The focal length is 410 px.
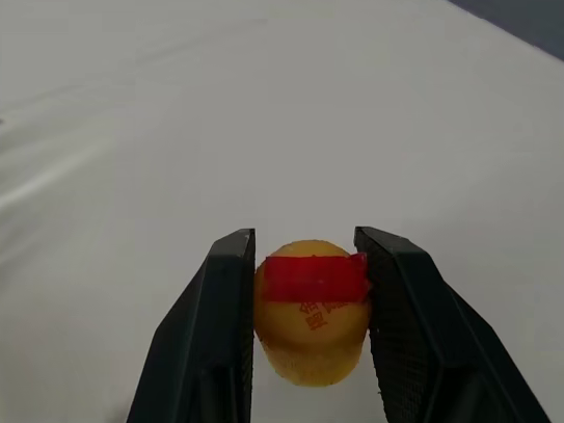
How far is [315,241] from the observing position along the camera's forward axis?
0.085 m

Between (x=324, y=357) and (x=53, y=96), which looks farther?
(x=53, y=96)

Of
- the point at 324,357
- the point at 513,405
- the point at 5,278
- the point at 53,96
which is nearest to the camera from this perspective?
the point at 513,405

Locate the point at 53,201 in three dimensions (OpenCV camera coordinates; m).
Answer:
(-0.118, -0.005, 0.206)

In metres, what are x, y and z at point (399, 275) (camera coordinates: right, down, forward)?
(0.020, 0.011, 0.072)

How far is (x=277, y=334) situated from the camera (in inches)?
3.21

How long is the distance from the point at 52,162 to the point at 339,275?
7.93 inches

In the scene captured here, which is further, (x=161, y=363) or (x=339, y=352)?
(x=339, y=352)

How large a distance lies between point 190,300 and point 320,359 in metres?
0.030

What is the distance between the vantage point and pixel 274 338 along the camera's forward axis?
8.2cm

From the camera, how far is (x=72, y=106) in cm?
24.7

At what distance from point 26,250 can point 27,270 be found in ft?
0.037

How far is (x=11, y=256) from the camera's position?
0.609ft

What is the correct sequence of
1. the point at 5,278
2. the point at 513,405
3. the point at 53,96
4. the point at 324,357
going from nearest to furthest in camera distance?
the point at 513,405 → the point at 324,357 → the point at 5,278 → the point at 53,96

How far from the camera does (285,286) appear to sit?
80 millimetres

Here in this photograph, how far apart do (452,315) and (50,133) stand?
24.2cm

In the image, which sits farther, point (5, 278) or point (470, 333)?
point (5, 278)

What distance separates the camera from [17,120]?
0.779 feet

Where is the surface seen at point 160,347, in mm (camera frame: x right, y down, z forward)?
(-19, 21, 63)

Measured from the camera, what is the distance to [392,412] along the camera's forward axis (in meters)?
0.076

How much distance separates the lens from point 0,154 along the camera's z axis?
221mm

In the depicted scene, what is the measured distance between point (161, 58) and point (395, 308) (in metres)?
0.262

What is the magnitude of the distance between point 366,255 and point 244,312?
0.100ft
